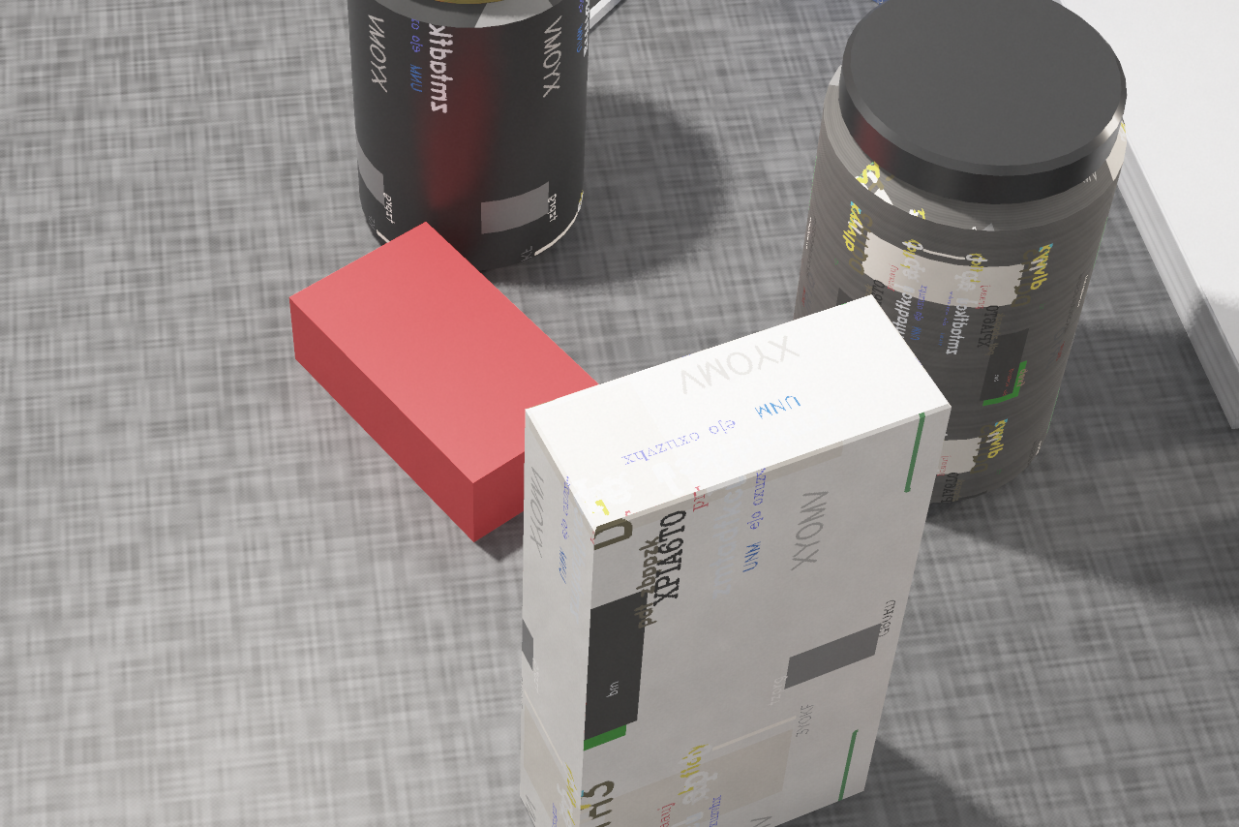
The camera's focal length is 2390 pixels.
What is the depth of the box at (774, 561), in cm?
61.6
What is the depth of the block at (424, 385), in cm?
76.8
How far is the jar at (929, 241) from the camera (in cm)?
70.1
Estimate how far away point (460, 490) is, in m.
0.741
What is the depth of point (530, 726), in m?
0.654
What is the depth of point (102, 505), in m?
0.756
